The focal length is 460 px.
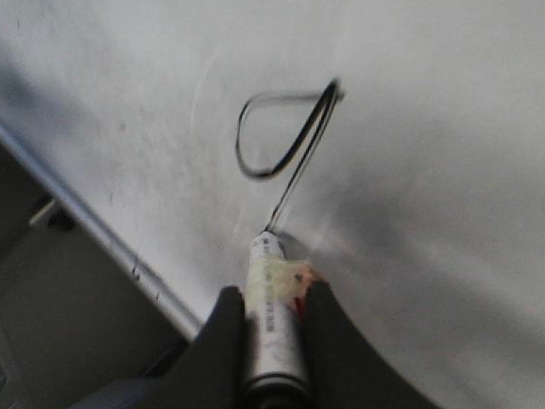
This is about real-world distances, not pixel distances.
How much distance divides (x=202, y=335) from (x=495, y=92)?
11.1 cm

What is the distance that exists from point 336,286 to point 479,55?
10.8 centimetres

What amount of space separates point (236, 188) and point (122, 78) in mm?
90

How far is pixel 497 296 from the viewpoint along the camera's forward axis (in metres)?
0.160

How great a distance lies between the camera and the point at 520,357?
0.163 m

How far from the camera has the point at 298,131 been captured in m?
0.187

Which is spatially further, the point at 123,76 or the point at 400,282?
the point at 123,76

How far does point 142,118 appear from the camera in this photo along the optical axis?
0.808 ft

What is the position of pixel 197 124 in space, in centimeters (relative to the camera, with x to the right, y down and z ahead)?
(-3.6, -3.9, 22.1)

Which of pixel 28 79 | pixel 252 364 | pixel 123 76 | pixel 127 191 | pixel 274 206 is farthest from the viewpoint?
pixel 28 79

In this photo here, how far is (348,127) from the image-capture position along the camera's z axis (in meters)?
0.173

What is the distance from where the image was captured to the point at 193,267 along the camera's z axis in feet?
0.865

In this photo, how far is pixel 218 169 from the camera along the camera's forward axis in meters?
0.223

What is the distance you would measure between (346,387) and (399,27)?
0.392 ft

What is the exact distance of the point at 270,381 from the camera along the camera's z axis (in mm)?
79

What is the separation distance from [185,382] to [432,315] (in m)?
0.129

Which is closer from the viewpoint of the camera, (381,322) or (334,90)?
(334,90)

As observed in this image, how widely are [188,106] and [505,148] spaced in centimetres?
14.0

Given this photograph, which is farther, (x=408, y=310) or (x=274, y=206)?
(x=274, y=206)

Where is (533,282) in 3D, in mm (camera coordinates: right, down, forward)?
(84, 25, 152)

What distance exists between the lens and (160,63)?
8.81 inches

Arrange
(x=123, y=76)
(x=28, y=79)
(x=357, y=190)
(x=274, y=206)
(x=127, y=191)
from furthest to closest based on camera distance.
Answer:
(x=28, y=79)
(x=127, y=191)
(x=123, y=76)
(x=274, y=206)
(x=357, y=190)

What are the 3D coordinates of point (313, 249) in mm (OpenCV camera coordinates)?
(18, 20, 204)
